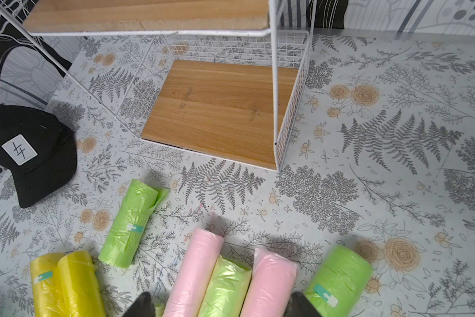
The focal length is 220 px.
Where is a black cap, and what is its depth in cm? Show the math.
Pixel: (29, 152)
Edges: (7, 105), (58, 188)
Apparent size = √((58 − 7)² + (188 − 105)²) = 97 px
True size ≈ 20.1 cm
Distance = focal length × true size ÷ apparent size = 220 × 20.1 ÷ 97 = 45.6 cm
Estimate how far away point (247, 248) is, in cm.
35.4
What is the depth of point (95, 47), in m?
0.635
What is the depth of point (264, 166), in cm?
37.7
